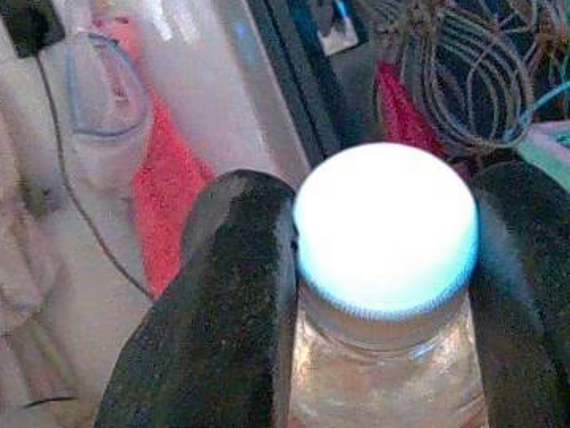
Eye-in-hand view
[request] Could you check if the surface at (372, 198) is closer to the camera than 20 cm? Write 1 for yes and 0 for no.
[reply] 1
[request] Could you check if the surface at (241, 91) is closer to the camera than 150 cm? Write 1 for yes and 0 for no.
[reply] 1
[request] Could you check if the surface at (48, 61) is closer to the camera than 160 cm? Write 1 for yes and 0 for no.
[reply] 1
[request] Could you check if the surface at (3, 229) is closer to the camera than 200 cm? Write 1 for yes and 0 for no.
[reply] 1
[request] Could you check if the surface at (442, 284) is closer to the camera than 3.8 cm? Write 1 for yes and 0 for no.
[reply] 0
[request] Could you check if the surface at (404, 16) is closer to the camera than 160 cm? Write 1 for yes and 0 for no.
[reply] 1
